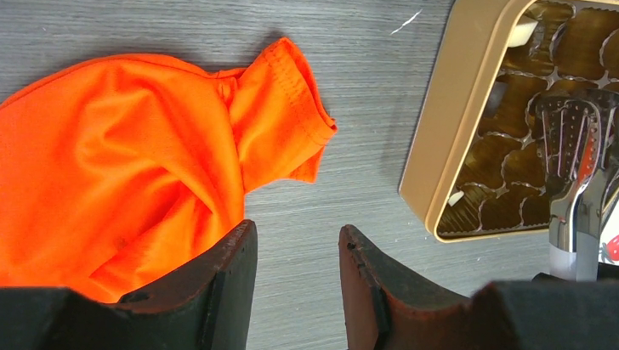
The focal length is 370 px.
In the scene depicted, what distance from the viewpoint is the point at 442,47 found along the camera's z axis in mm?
259

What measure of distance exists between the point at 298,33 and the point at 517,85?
15.3 centimetres

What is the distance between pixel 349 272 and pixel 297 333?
12.83 inches

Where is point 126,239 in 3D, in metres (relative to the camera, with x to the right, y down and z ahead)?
(-0.123, 0.044, 0.242)

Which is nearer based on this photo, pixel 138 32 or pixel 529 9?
pixel 138 32

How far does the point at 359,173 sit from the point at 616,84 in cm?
18.8

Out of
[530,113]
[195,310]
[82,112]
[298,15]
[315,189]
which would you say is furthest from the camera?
[315,189]

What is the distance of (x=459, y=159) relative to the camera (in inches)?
9.72

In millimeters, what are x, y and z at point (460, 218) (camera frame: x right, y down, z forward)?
(125, 36, 305)

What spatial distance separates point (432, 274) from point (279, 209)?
0.698 feet

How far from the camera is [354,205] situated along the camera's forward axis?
321 mm

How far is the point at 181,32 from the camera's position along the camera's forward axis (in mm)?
211

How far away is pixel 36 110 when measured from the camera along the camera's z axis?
19.6cm

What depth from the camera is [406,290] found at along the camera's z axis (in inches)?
3.01

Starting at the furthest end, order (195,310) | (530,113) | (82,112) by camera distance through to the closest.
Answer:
(530,113), (82,112), (195,310)

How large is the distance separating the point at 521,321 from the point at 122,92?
21.8 cm

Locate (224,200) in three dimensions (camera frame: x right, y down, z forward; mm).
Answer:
(-57, 17, 244)

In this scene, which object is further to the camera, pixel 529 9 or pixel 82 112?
pixel 529 9

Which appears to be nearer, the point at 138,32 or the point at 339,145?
the point at 138,32

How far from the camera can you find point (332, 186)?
30.4 centimetres

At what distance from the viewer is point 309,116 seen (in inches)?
8.93

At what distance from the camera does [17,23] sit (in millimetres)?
187

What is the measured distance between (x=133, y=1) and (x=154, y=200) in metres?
0.12
